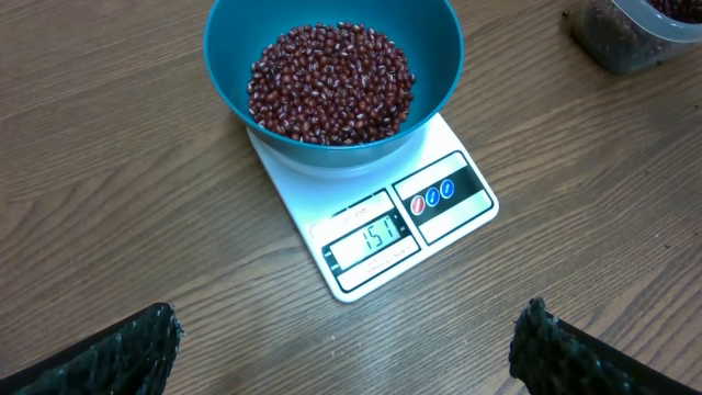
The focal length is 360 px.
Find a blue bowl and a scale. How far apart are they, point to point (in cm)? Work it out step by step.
Blue bowl: pixel (440, 49), depth ≈ 25.5 cm
Scale: pixel (307, 192), depth ≈ 27.3 cm
Difference in the image plane ≈ 14.1 cm
Depth difference = 27.3 − 25.5 = 1.8 cm
Straight-line distance = √(difference in the image plane² + depth difference²) = √(14.1² + 1.8²) = 14.2 cm
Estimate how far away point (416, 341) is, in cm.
26.0
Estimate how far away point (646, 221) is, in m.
0.305
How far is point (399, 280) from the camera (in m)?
0.275
